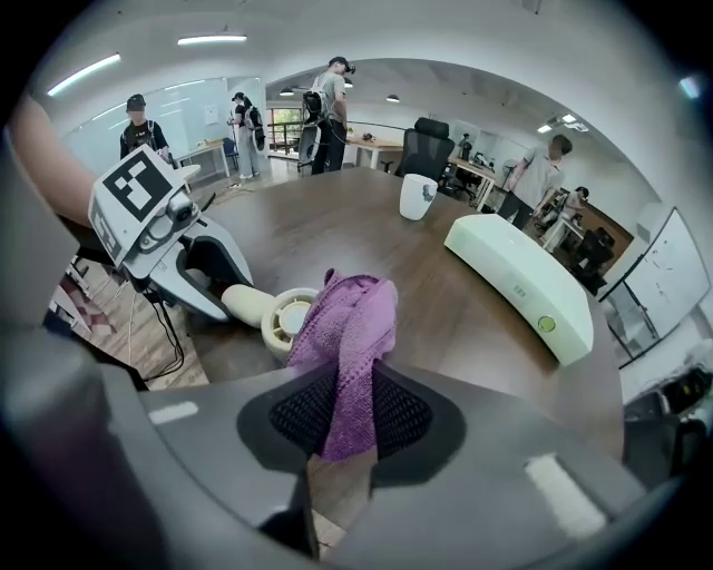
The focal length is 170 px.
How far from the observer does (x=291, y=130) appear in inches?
136.62

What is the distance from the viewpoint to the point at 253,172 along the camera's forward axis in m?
3.125

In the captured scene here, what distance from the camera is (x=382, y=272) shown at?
0.840ft

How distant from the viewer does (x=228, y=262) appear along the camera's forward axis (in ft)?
0.581

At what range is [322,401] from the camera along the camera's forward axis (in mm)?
81

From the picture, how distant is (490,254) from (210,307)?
400mm

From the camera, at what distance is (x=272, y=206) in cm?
37.6

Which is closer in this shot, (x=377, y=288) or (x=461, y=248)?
(x=377, y=288)

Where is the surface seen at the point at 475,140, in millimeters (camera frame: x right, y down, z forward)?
(3143, -3663, 3161)

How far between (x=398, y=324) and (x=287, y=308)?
0.128 metres

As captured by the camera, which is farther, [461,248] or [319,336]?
[461,248]

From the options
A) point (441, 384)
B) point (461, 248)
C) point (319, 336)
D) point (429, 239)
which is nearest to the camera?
point (441, 384)

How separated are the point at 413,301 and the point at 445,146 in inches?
73.35

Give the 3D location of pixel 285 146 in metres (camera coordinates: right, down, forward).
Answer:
(-1.974, -3.650, 3.741)

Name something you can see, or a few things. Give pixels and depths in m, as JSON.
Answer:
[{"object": "cloth", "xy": [354, 334], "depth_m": 0.103}]

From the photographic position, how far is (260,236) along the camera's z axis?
0.956ft

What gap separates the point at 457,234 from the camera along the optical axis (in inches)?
11.27

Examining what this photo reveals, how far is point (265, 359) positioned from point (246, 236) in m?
0.244
